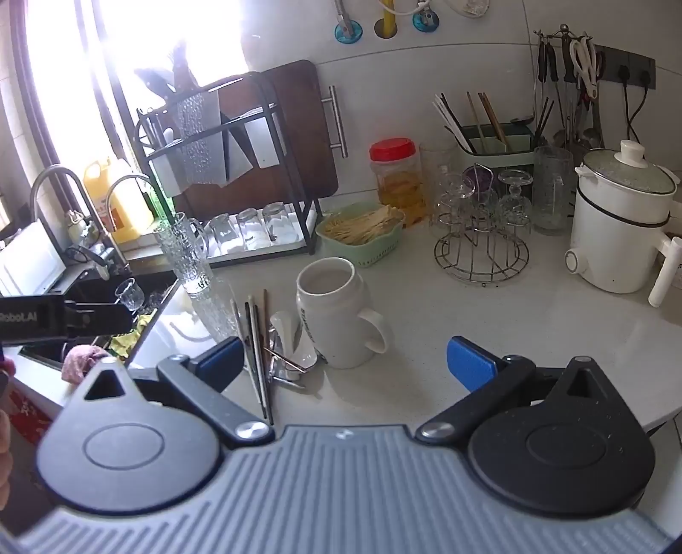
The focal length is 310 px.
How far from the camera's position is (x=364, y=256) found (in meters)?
0.525

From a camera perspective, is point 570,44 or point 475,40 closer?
point 570,44

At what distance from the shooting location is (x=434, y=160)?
561 millimetres

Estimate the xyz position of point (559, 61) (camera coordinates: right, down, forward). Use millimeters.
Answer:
(428, -401, 423)

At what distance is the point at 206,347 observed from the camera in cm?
47.2

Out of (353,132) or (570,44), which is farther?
(353,132)

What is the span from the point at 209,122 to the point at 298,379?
45.5 cm

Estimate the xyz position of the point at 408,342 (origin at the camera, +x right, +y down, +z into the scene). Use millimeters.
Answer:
(84, 108, 404)

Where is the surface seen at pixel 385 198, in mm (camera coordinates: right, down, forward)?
(82, -129, 629)

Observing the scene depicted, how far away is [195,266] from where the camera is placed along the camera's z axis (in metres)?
0.594

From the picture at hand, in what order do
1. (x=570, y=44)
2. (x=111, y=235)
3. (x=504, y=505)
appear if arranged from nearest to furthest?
(x=504, y=505) → (x=570, y=44) → (x=111, y=235)

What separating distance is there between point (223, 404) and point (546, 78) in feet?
2.340

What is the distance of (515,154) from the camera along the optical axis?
1.664 feet

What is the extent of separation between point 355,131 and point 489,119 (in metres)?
0.280

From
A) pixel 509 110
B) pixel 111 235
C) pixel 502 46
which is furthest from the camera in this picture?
pixel 111 235

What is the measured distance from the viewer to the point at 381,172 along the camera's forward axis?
0.603 metres

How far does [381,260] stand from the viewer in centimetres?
56.6

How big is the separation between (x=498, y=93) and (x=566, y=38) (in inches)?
8.21

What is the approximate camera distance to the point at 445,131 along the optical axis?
607mm

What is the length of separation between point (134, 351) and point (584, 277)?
808 mm

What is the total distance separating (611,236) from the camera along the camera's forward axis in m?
0.319

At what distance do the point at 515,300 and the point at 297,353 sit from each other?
324 millimetres

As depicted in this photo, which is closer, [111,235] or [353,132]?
[353,132]
